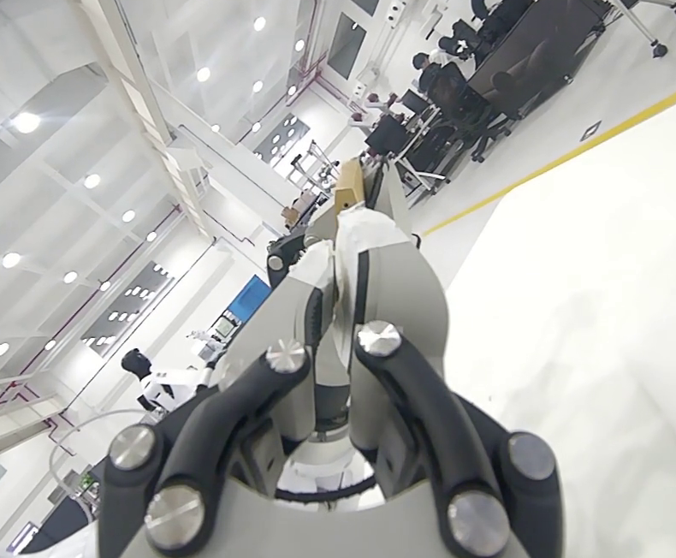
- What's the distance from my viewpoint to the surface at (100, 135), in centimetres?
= 486.7
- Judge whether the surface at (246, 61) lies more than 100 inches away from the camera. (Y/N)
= Y.
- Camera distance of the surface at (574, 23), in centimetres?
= 334.4
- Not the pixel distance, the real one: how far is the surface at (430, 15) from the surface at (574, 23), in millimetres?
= 2825
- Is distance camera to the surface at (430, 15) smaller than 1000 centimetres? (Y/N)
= Y.
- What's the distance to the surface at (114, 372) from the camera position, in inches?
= 255.6
